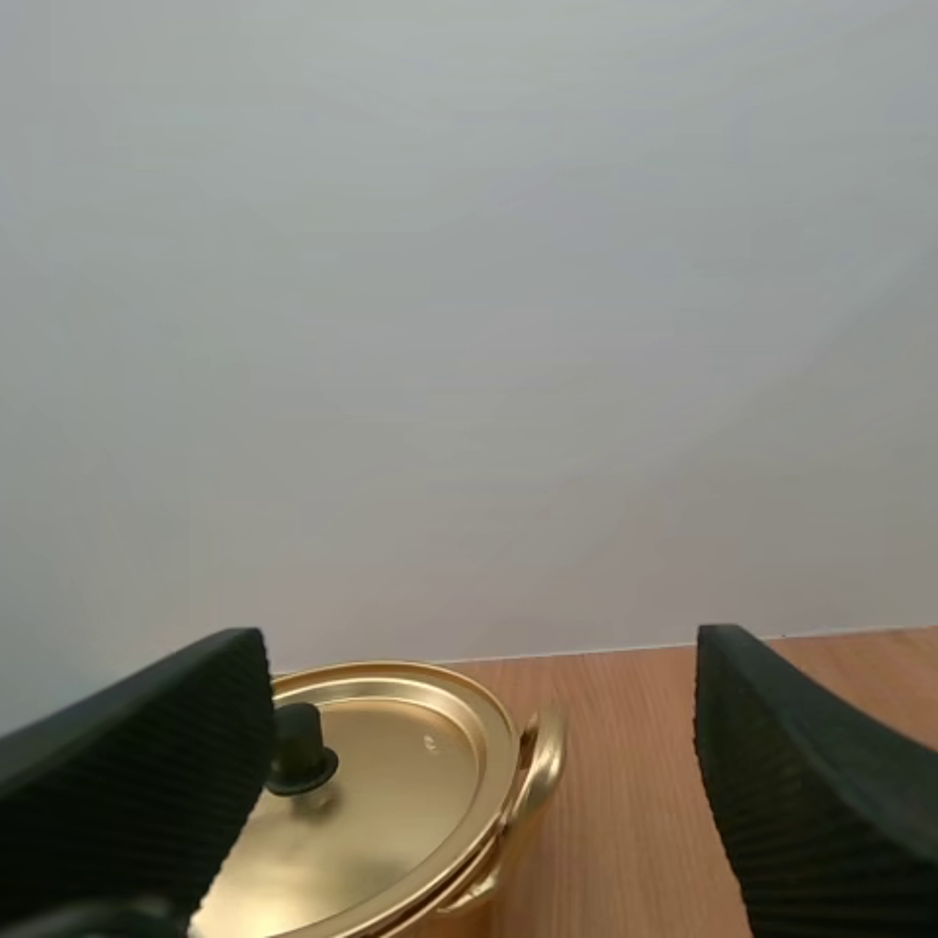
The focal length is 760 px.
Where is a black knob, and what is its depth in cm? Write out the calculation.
Location: (305, 763)
Edges: (301, 704), (301, 792)
Size in the image = 792 - 704 = 88 px
Actual size ≈ 3.2 cm
Distance from the camera = focal length * actual size / size in the image = 760 * 3.2 / 88 = 27.6 cm
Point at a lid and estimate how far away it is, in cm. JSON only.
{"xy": [380, 815], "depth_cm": 27.0}
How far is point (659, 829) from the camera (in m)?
0.351
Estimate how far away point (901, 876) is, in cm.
5.8
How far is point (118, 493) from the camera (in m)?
0.475
